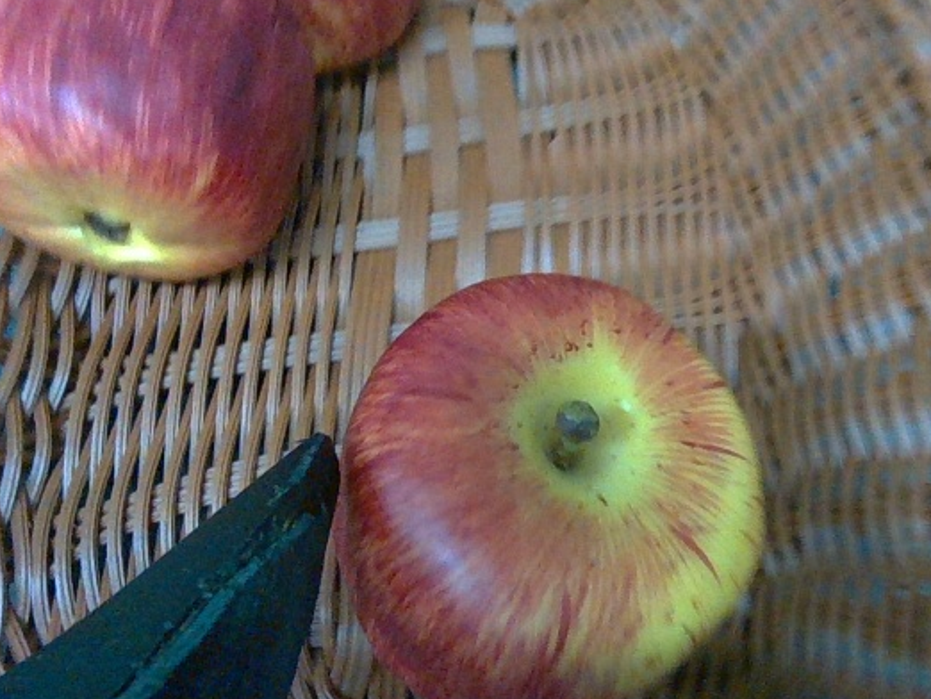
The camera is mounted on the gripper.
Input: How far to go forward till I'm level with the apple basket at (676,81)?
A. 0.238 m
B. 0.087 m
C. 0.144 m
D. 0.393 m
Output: C
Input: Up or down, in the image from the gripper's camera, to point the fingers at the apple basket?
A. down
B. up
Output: B
